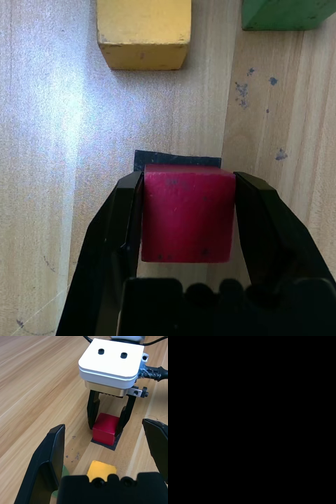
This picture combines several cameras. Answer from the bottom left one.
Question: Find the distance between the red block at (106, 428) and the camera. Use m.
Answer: ~0.252 m.

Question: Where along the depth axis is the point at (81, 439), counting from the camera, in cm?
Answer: ~28.2 cm.

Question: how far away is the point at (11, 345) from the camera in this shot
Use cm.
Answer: ~57.6 cm.

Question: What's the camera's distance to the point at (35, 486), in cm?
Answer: ~6.7 cm.

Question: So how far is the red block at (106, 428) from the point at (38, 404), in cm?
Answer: ~19.5 cm.

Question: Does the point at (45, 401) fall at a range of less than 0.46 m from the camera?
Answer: Yes.

